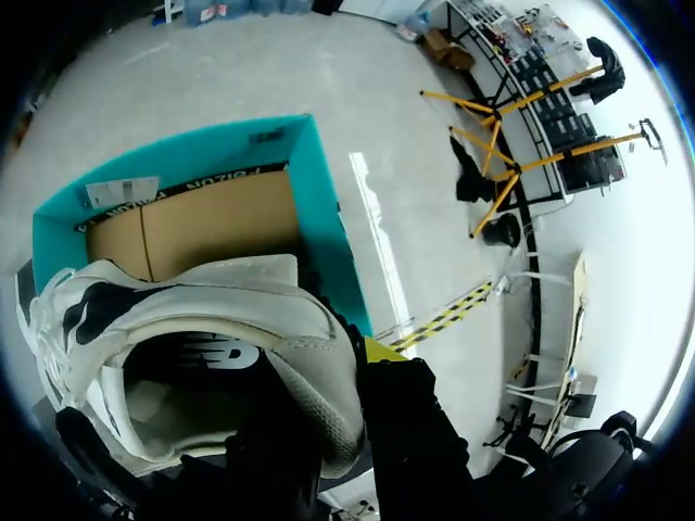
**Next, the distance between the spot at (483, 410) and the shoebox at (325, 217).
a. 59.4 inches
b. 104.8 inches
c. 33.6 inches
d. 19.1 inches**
b

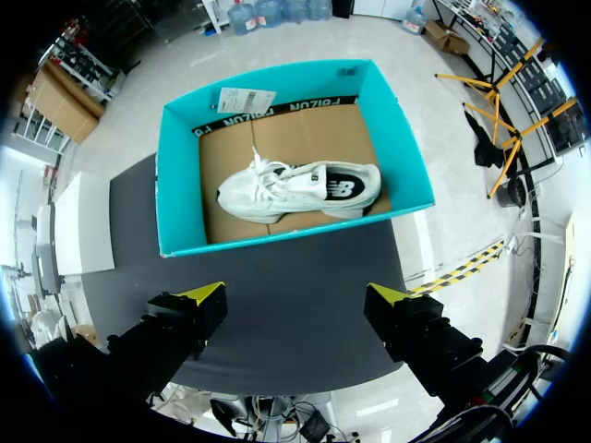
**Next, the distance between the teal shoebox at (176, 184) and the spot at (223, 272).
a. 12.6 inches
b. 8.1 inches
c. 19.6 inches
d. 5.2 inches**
b

